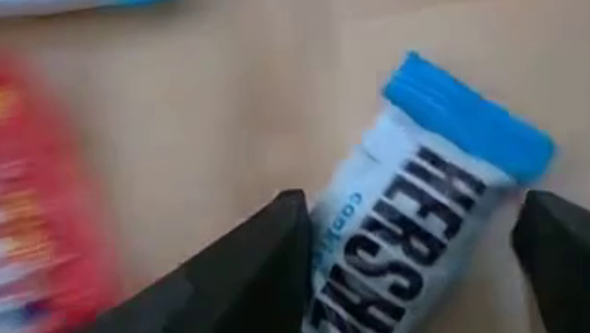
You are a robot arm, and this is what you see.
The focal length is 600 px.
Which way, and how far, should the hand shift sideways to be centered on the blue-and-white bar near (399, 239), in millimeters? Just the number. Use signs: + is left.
5
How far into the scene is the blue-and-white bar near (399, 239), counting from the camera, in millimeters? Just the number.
99
